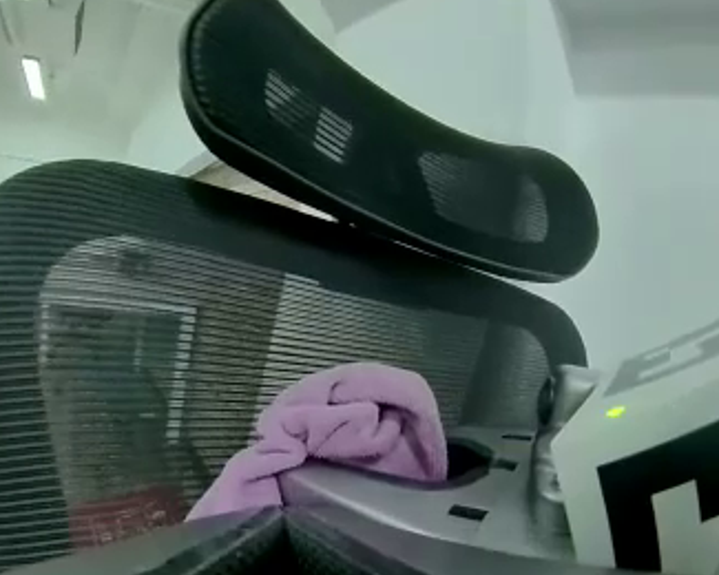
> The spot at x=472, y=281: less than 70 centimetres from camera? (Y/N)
Y.
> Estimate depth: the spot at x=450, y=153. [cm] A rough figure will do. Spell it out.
Twenty-six centimetres.
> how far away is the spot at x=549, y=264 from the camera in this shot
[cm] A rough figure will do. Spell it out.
Thirty centimetres.
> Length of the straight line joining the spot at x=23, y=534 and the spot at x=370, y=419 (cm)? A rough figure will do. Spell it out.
Sixteen centimetres.
